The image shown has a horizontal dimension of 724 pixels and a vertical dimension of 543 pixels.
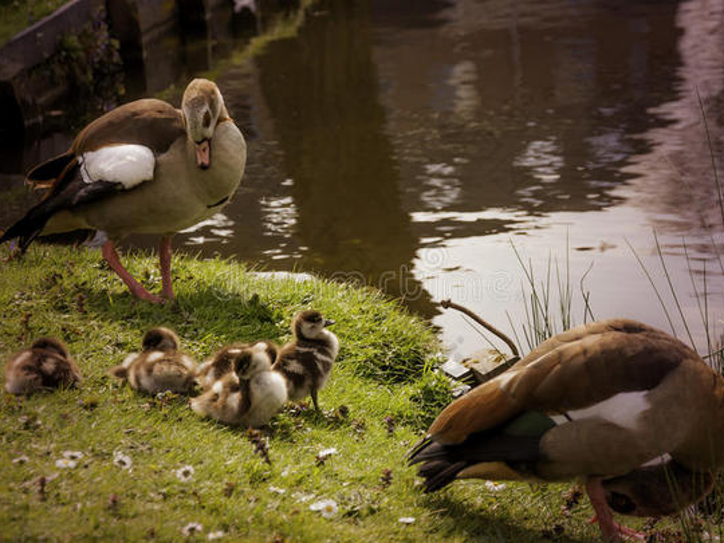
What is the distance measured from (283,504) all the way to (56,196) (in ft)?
11.1

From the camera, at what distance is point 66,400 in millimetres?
4996

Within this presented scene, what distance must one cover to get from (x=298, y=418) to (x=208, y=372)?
23.4 inches

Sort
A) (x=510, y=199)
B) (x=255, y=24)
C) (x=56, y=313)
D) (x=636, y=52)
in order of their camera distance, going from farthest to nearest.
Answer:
(x=255, y=24) > (x=636, y=52) > (x=510, y=199) > (x=56, y=313)

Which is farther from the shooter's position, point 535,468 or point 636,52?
point 636,52

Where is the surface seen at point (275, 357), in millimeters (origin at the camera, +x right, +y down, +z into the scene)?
(-520, 516, 5555)

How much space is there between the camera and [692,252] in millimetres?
8205

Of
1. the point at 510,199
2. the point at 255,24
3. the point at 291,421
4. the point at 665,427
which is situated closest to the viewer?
the point at 665,427

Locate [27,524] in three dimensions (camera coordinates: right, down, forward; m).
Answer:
(-1.34, 1.01, 3.71)

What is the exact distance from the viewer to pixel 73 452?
4.28 meters

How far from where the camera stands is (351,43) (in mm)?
18143

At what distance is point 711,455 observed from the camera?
4246 millimetres

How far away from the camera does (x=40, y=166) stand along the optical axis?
692 centimetres

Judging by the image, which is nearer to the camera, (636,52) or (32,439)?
(32,439)

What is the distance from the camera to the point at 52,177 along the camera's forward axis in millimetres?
6986

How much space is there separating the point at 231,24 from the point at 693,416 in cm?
1842

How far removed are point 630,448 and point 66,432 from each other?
8.87 ft

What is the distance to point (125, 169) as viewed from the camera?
6.29 meters

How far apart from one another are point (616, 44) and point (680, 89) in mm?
3296

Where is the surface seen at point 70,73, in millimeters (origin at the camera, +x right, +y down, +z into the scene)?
(-4588, -3122, 14565)

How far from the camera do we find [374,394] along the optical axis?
605 cm

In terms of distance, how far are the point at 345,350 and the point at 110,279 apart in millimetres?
1961
